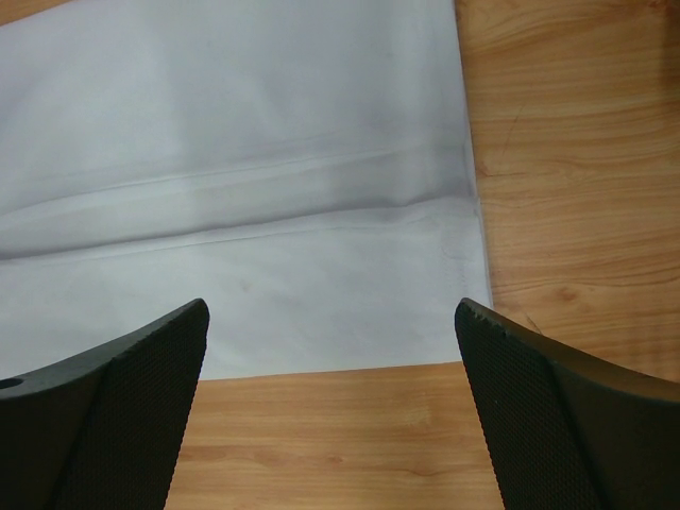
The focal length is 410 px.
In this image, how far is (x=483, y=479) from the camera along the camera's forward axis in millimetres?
265

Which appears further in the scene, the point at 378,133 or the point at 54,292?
the point at 54,292

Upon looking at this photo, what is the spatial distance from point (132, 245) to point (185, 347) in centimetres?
16.1

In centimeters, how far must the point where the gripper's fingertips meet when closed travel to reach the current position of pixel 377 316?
10.1

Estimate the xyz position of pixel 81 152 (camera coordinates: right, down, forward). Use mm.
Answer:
(-154, -61, 247)

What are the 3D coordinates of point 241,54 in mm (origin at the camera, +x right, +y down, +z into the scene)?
(-49, -105, 216)

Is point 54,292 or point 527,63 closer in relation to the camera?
point 527,63

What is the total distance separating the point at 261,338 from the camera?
10.36 inches

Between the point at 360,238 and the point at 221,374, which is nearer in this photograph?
the point at 360,238

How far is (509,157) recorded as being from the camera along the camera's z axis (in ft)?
0.69

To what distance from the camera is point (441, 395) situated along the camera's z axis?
253 millimetres

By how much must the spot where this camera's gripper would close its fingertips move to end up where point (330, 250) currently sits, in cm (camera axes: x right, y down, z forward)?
(-0.1, -2.2, 9.0)

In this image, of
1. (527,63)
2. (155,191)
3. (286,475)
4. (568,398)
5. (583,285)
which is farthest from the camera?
(286,475)

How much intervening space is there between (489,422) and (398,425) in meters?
0.16

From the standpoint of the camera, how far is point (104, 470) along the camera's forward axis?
0.270 feet

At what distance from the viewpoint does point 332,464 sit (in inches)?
11.14

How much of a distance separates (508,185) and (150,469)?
197 millimetres

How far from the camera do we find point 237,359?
27.1 centimetres

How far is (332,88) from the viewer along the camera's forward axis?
21.4 cm

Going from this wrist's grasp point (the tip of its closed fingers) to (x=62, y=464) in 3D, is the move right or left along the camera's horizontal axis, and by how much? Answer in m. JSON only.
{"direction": "left", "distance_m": 0.046}

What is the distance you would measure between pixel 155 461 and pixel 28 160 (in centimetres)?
23.7

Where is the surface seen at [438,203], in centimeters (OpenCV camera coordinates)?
(5.5, -2.7, 22.1)

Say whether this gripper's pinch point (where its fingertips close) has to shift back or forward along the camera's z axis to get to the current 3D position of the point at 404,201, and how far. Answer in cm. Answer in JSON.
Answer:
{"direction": "forward", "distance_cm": 7.5}

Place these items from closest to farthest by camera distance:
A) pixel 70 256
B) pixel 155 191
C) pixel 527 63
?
pixel 527 63 < pixel 155 191 < pixel 70 256

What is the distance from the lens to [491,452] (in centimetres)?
11.8

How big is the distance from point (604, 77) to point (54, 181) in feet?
1.02

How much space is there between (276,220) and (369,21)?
0.375 ft
